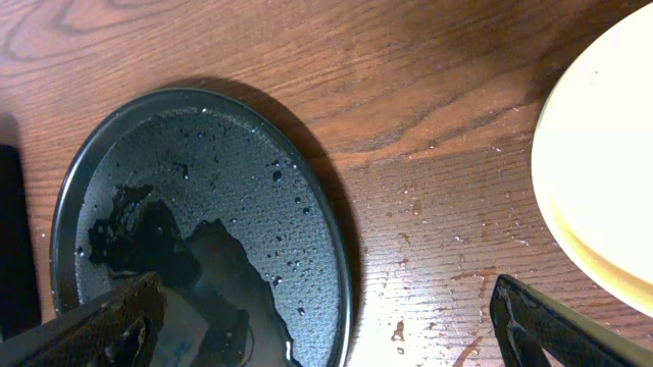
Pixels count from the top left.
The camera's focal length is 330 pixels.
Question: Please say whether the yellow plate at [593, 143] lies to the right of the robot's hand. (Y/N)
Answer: Y

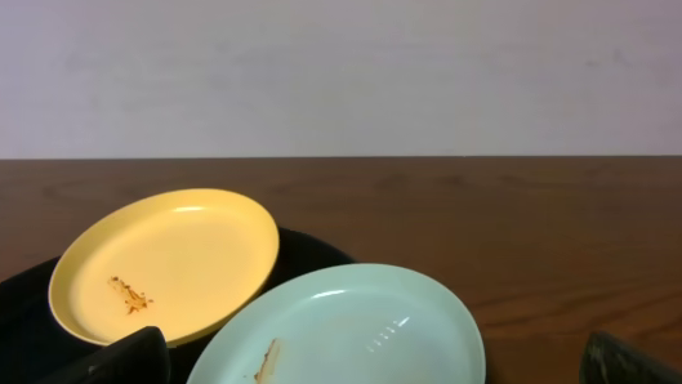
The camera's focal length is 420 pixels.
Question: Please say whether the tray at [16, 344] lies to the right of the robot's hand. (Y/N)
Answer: N

